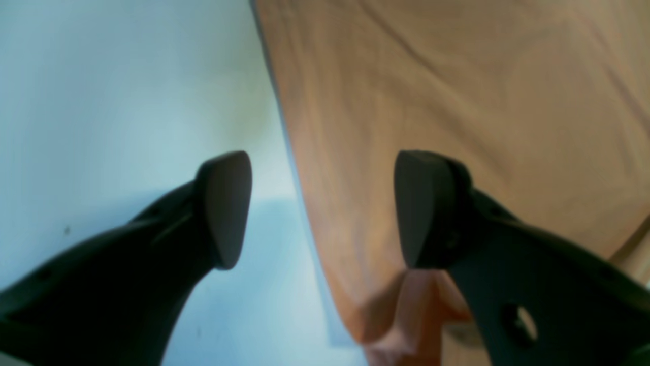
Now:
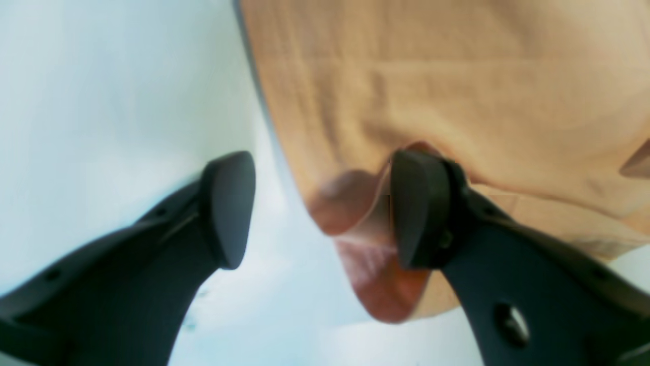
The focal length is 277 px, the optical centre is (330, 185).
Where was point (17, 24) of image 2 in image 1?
[134, 168]
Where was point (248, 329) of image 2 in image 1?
out of view
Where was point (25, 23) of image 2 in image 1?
[140, 167]
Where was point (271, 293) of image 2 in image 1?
out of view
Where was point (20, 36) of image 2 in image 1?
[135, 178]
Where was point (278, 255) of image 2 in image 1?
[319, 352]
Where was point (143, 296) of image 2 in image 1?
on the gripper
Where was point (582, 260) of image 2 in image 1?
on the gripper
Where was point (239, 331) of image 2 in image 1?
out of view
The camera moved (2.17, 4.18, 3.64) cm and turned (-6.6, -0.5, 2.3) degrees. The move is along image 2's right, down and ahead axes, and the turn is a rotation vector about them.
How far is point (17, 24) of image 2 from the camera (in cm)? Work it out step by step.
Match in image 1: (134, 168)
Lens distortion: too large to triangulate
Estimated depth: about 10.3 cm
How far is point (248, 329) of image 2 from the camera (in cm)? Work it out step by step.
Match in image 1: out of view, so can't triangulate
Estimated depth: about 12.0 cm
